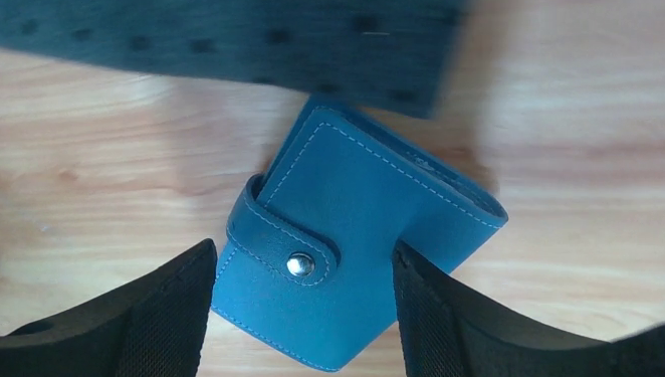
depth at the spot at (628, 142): 0.137 meters
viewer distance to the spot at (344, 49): 0.106 meters
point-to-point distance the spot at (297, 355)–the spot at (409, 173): 0.098 meters
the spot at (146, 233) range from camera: 0.197 meters
